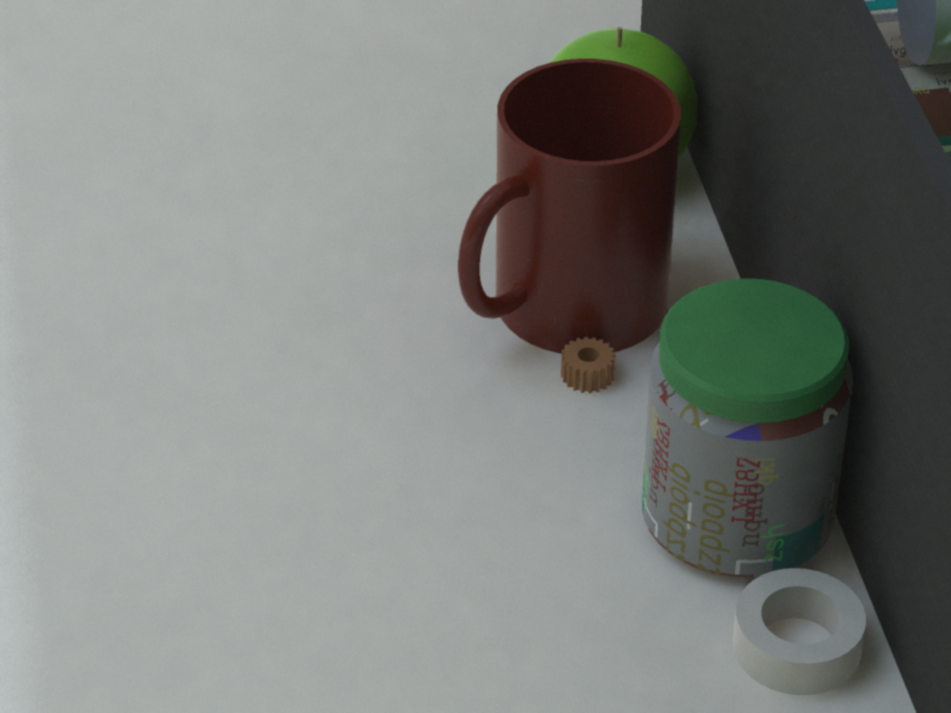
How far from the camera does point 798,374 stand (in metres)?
1.008

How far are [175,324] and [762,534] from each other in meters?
0.311

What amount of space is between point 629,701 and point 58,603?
241 millimetres

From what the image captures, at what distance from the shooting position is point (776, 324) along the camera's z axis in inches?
40.60

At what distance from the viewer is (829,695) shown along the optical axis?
3.340 ft

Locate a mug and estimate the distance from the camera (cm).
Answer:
[576, 213], 112.0 cm

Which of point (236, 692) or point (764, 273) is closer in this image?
point (236, 692)

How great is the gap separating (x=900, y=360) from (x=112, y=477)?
354 mm

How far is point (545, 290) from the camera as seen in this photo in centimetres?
115.4

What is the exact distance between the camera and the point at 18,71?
1347 millimetres

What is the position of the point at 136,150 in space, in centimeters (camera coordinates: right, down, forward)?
(-17.3, -10.5, 129.4)

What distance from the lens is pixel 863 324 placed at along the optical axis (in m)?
1.022

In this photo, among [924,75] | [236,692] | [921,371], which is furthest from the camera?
[924,75]

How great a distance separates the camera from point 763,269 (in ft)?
3.843

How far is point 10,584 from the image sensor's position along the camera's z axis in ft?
3.490

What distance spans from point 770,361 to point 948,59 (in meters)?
0.256

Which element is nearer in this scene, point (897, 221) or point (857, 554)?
point (897, 221)

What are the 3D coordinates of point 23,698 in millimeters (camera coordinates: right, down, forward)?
(-181, 137, 1016)
